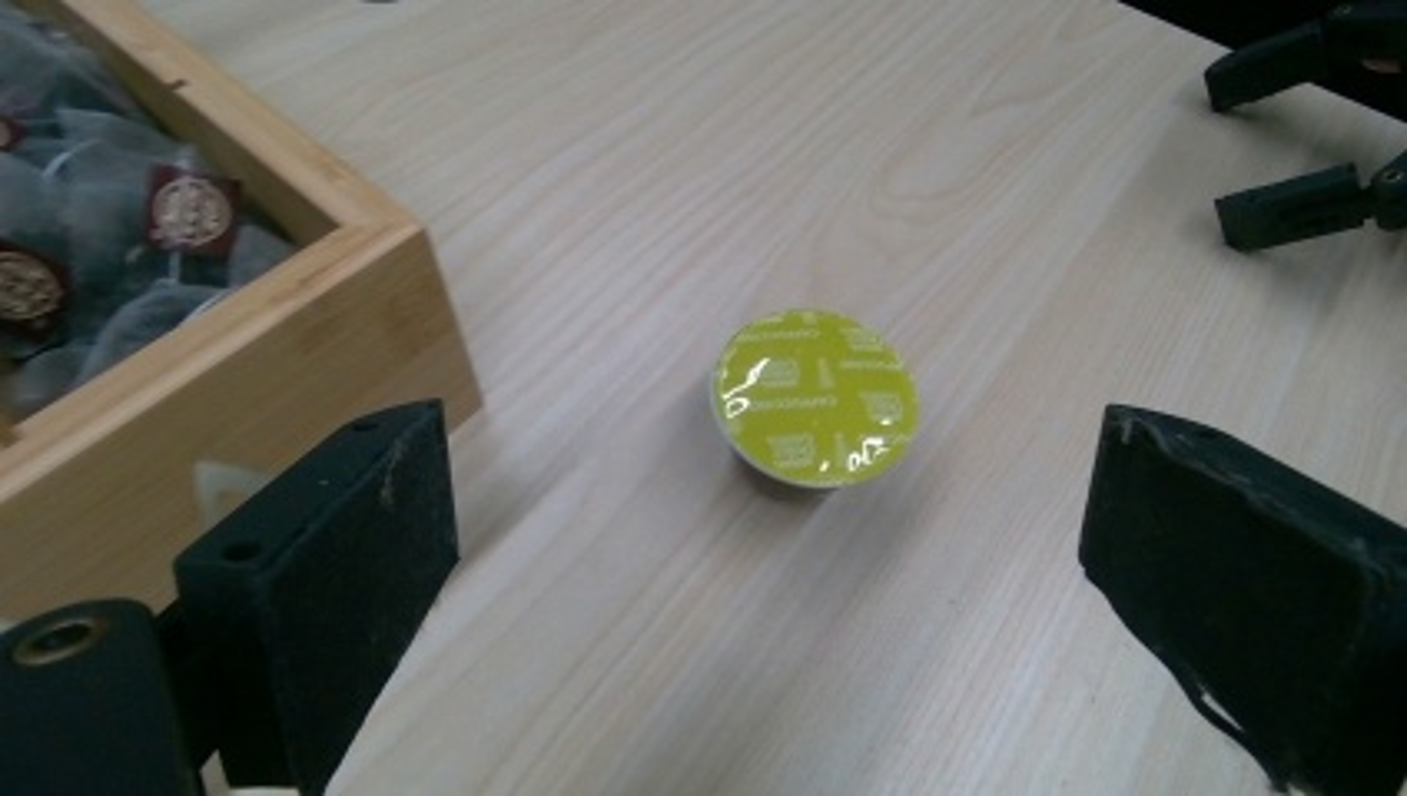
Test: the yellow-green foil lid at (814, 399) width greater than 0.069 m? Write 1 for yes and 0 for no.
Answer: 0
